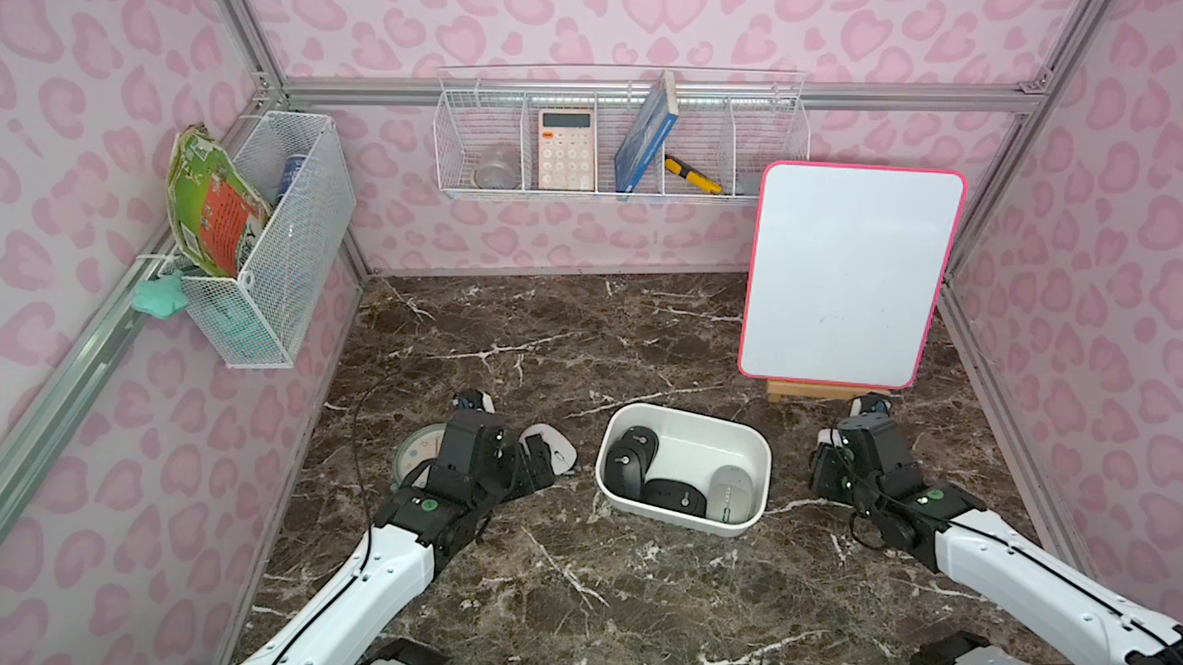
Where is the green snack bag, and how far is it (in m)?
(212, 208), 0.751 m
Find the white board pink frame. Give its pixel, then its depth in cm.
(846, 276), 92.7 cm
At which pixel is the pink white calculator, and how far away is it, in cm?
(566, 143), 96.6 cm
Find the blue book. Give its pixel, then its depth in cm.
(637, 152), 92.7 cm
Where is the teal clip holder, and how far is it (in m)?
(169, 299), 0.638 m
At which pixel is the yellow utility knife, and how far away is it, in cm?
(699, 180), 99.8 cm
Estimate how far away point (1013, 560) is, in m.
0.531
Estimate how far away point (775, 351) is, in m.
0.991
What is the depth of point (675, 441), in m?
0.983
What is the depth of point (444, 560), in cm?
59.1
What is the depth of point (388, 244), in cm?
121.8
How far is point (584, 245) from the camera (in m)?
1.231
